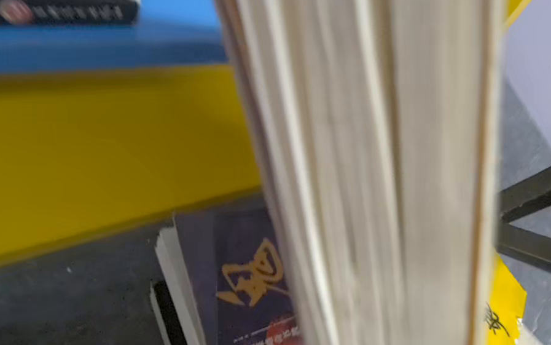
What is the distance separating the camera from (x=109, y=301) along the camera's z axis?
27.1 cm

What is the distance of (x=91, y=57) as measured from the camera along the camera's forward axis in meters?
0.19

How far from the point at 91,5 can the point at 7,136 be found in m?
0.15

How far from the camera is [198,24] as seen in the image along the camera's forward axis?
0.704ft

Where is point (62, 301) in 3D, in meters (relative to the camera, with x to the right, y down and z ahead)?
(-0.116, 0.071, 0.265)

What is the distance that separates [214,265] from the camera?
237 mm

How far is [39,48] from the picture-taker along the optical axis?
0.18 m

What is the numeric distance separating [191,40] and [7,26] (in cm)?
6.3

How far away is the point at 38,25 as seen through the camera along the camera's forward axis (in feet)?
0.60

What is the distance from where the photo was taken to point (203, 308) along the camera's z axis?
8.75 inches

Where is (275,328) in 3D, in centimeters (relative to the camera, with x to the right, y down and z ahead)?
(0.1, 8.3, 23.3)

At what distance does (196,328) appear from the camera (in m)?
0.22

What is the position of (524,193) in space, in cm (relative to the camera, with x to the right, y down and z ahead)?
(11.6, 0.8, 17.3)

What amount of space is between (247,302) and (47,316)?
4.34 inches

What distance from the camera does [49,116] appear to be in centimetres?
32.1
